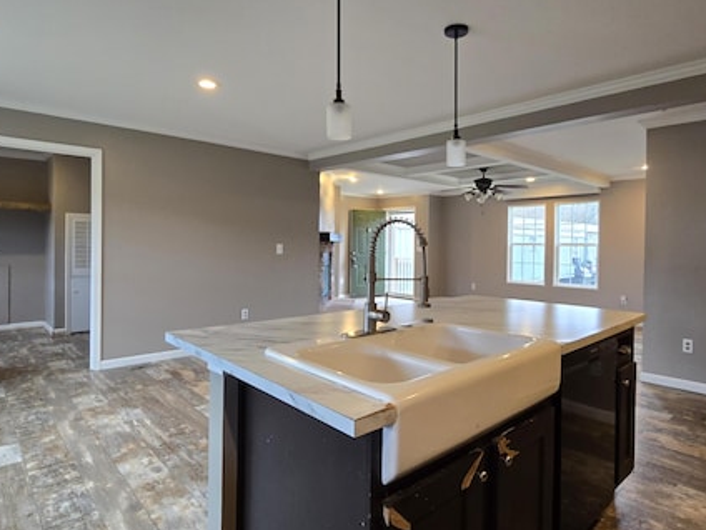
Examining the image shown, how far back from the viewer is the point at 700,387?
357 cm

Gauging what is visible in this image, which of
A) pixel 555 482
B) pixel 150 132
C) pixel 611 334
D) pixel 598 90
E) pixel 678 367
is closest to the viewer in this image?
pixel 555 482

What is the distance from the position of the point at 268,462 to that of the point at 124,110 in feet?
12.0

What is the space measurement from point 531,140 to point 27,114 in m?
4.71

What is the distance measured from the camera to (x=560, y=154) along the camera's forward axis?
5.19 meters

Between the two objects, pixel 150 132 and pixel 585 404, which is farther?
pixel 150 132

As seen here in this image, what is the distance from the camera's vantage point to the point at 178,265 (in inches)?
185

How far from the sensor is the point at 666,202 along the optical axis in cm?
367

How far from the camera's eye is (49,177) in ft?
20.6

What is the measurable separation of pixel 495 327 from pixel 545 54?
173cm

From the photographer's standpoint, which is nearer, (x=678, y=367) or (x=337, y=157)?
(x=678, y=367)

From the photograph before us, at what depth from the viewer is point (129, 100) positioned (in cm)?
362

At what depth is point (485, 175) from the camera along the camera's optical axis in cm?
626

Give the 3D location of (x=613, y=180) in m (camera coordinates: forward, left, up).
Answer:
(6.77, -4.17, 1.34)

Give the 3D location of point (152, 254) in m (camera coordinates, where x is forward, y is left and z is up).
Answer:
(4.51, 1.99, 0.11)

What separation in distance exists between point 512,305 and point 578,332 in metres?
0.77

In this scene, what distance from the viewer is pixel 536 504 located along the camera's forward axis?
1.45 m

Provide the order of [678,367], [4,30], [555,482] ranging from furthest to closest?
[678,367] → [4,30] → [555,482]

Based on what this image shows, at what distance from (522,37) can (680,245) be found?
254 cm

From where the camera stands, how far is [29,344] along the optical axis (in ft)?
17.9

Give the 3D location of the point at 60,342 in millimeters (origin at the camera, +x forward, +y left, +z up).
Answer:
(5540, 3512, -930)

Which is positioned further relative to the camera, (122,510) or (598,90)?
(598,90)

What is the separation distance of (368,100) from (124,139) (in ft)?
8.09
